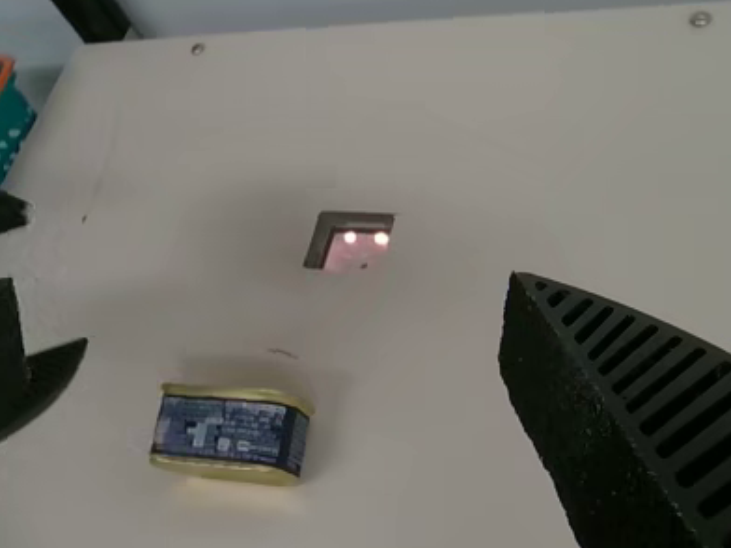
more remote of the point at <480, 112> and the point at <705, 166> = The point at <480, 112>
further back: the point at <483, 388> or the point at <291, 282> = The point at <291, 282>
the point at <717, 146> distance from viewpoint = 50 centimetres
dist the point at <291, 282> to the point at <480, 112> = 19 centimetres
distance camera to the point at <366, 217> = 55 centimetres
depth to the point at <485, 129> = 56 centimetres
